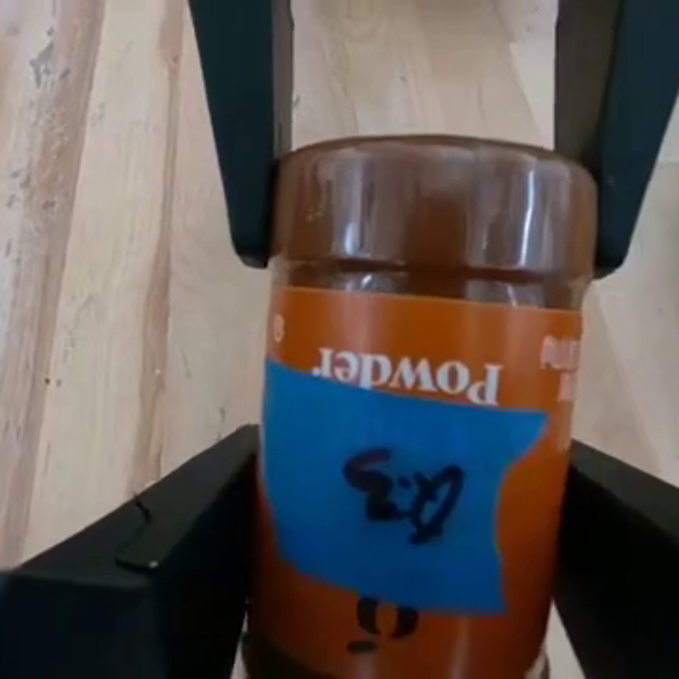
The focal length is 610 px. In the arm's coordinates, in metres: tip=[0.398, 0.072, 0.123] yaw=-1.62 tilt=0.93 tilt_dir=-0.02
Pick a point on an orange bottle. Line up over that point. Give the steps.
Orange bottle: pixel (432, 251)
Where the gripper would land: (389, 445)
Error right in the image ≈ 0.003 m
Error up in the image ≈ 0.000 m
Image right, in the arm's axes = (cos(yaw), sin(yaw)) = (cos(-1.62), sin(-1.62)) = (-0.049, -0.999)
Image up, in the arm's axes = (-sin(yaw), cos(yaw)) = (0.999, -0.049)
Move = error right * image right + error up * image up = 0.003 * (-0.049, -0.999) + 0.000 * (0.999, -0.049) = (0.000, -0.003) m
Goal = tip + move = (0.398, 0.072) + (0.000, -0.003) = (0.398, 0.069) m
Length of the move = sqrt(0.000^2 + (-0.003)^2) = 0.003 m
Lined up before moving (within 0.02 m)? 0.003 < 0.02, so yes
